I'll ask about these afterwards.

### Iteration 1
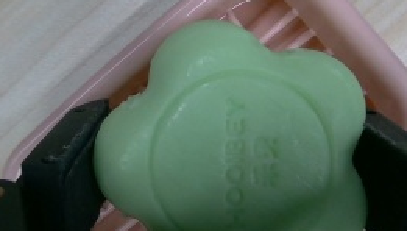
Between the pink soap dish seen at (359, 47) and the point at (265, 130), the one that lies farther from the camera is the pink soap dish seen at (359, 47).
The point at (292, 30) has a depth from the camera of 12 centimeters.

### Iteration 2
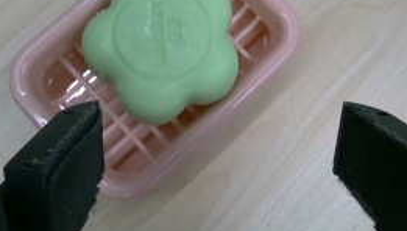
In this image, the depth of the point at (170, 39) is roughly 13 centimeters.

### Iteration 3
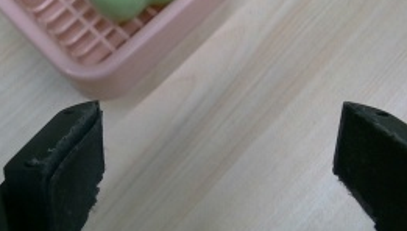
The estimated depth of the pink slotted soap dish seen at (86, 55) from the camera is 18 centimeters.
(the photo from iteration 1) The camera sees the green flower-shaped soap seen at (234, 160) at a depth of 7 centimeters.
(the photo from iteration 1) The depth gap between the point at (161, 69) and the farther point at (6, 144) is 6 centimeters.

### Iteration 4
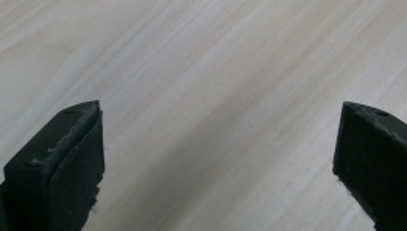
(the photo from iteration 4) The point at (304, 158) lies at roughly 17 centimeters from the camera.
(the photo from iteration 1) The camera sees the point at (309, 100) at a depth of 7 centimeters.
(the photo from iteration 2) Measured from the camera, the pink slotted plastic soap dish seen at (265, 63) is 16 centimeters away.
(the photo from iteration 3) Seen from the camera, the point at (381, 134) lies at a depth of 8 centimeters.
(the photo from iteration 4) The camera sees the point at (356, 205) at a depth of 17 centimeters.
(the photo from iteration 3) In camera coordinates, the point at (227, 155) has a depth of 18 centimeters.
